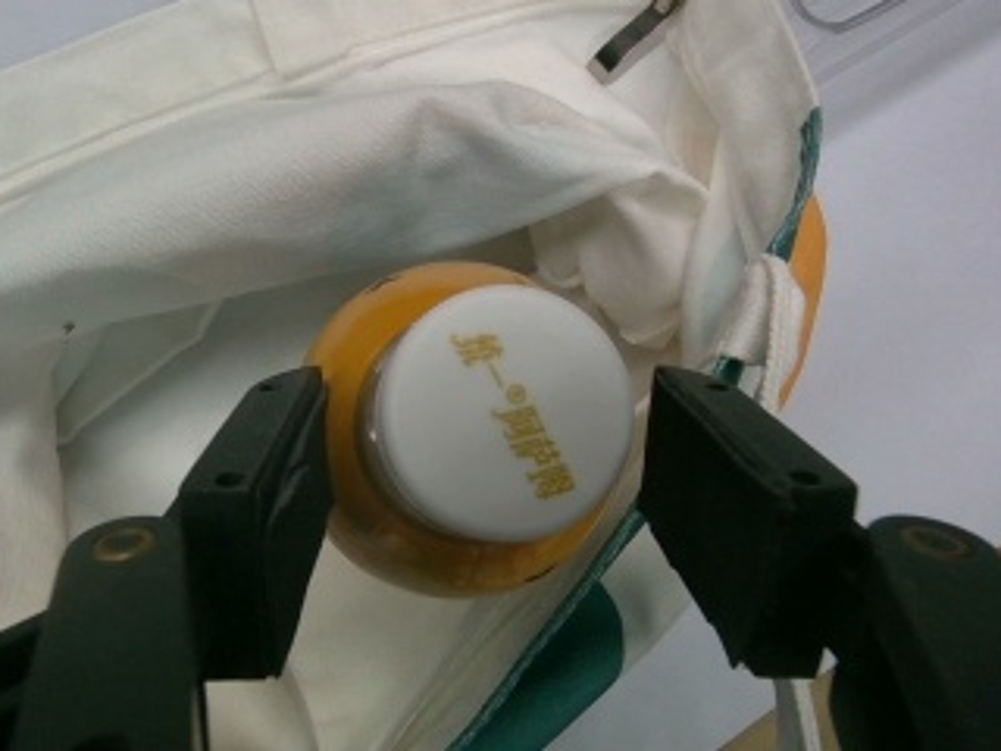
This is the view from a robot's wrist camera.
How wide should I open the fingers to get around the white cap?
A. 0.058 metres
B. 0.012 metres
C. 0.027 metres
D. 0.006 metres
C
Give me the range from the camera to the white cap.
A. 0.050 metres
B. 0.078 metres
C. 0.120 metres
B
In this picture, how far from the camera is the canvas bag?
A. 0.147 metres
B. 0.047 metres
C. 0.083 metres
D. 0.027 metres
A
